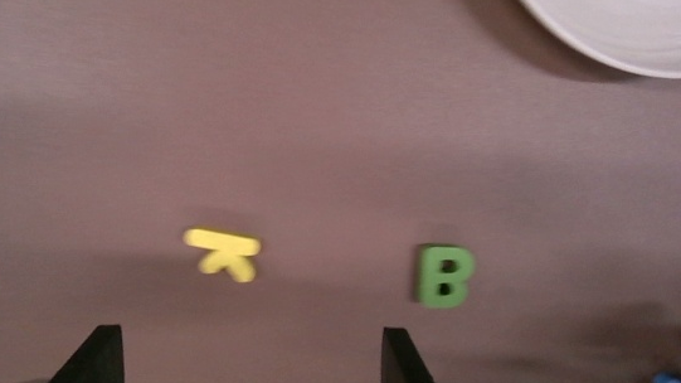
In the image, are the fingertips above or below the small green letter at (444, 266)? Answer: below
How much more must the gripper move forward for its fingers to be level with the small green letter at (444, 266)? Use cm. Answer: 8.3
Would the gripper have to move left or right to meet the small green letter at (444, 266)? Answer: right
